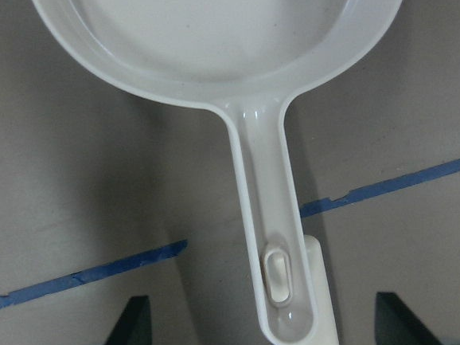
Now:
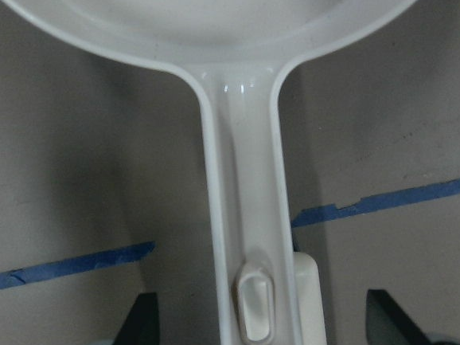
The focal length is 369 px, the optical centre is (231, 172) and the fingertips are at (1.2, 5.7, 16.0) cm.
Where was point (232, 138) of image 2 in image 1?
[250, 152]
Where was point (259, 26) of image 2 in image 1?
[259, 63]
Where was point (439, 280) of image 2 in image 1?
[418, 253]
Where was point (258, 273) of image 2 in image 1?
[278, 249]
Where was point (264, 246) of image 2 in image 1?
[280, 230]
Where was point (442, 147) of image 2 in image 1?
[410, 145]
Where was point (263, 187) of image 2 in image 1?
[279, 186]
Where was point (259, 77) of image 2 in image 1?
[268, 105]
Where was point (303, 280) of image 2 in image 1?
[311, 255]
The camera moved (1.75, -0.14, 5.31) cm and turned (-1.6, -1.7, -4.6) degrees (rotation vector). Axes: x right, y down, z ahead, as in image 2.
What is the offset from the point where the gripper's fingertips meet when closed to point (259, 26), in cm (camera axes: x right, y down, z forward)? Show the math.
In image 1: (259, 63)
Lens distortion: small
Corrected for the turn = (259, 63) rotated by (1.6, 1.7, 4.6) degrees = (280, 54)
Shift in y = 54 − 26 = 28 px
Pixels from centre = 54 − 172 = -118 px
Depth = (focal length × move down − pixels from centre × move ahead) / shift = (369 × (-0.14) − (-118) × 5.31) / 28 = (-51.66 − (-626.58)) / 28 = 574.92 / 28 = 20.5 cm
Right of the camera = (x − centre x) × depth / focal length = (259 − 231) × 20.5 / 369 = 1.6 cm
Down from the camera = (y − centre y) × depth / focal length = (26 − 172) × 20.5 / 369 = -8.1 cm
From the fingertips = (right, down, depth) − fingertips = (1.6, -8.1, 20.5) − (1.2, 5.7, 16.0) = (0.4, -13.8, 4.5) cm
Between the fingers? no
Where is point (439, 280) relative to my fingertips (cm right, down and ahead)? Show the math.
In image 1: (418, 253)
Lens distortion: small
Corrected for the turn = (418, 253) rotated by (1.6, 1.7, 4.6) degrees = (424, 259)
Shift in y = 259 − 280 = -21 px
Pixels from centre = 259 − 172 = 87 px
Depth = (focal length × move down − pixels from centre × move ahead) / shift = (369 × (-0.14) − 87 × 5.31) / (-21) = (-51.66 − 461.97) / (-21) = -513.63 / (-21) = 24.5 cm
Right of the camera = (x − centre x) × depth / focal length = (439 − 231) × 24.5 / 369 = 13.8 cm
Down from the camera = (y − centre y) × depth / focal length = (280 − 172) × 24.5 / 369 = 7.2 cm
From the fingertips = (right, down, depth) − fingertips = (13.8, 7.2, 24.5) − (1.2, 5.7, 16.0) = (12.6, 1.5, 8.5) cm
Between the fingers? no
